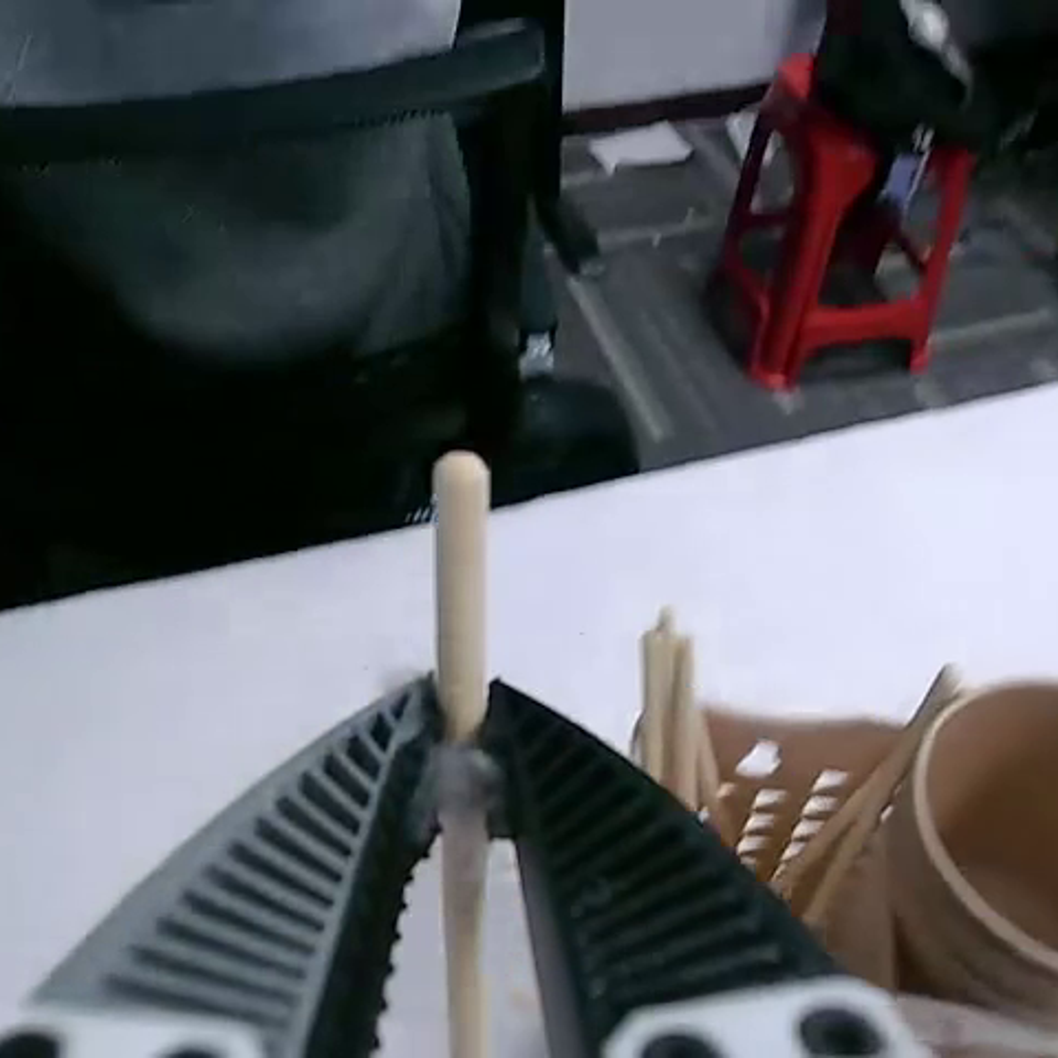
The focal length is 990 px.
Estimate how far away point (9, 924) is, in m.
0.401
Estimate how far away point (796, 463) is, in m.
0.561
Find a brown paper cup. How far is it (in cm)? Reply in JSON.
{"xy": [1050, 827], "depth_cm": 27.3}
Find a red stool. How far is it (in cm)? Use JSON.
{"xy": [834, 159], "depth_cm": 143.8}
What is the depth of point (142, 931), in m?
0.086
